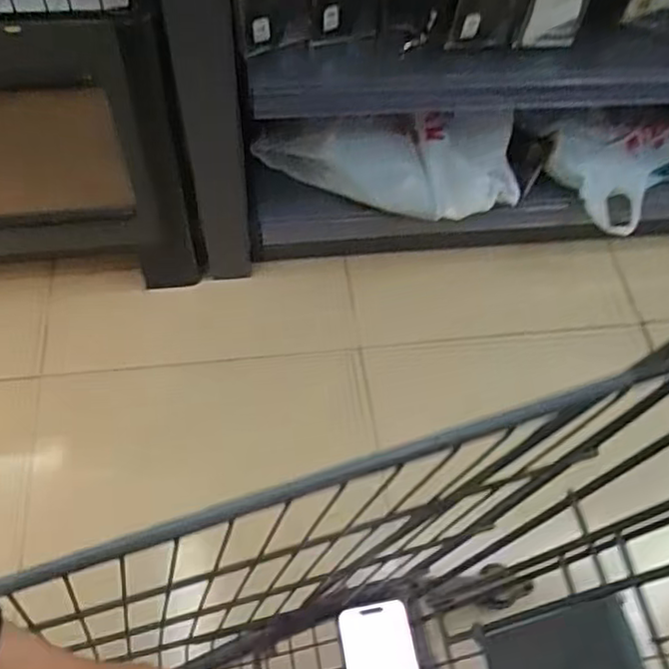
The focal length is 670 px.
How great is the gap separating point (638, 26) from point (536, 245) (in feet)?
1.532

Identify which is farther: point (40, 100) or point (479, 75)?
point (479, 75)

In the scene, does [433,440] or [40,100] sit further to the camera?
[40,100]

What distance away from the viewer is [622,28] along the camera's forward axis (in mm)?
1188

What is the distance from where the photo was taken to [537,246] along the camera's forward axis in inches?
58.00

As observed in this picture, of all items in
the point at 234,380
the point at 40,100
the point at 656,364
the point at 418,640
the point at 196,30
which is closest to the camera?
the point at 656,364

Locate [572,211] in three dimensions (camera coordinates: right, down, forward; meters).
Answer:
(0.476, -0.247, 1.331)

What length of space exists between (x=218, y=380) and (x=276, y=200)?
364 mm

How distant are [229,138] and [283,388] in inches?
18.85

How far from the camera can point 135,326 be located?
50.64 inches

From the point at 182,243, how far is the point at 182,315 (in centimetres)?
15.4

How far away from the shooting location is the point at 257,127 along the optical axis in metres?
1.216

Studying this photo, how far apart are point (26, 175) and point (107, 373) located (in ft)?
1.267

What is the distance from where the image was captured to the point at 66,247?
1.195 metres

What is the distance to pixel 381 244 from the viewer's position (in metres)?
1.406

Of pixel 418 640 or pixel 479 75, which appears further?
pixel 479 75

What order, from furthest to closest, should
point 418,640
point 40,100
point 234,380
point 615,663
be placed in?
point 234,380 > point 40,100 > point 418,640 > point 615,663

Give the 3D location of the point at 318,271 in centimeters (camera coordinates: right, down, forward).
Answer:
(-3.5, -13.4, 140.8)

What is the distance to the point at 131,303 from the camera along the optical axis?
4.285 ft

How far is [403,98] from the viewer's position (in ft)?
3.660

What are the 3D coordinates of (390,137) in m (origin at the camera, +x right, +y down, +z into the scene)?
(0.102, -0.359, 1.211)

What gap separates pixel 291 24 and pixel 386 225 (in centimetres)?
39.0

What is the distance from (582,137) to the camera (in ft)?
4.334
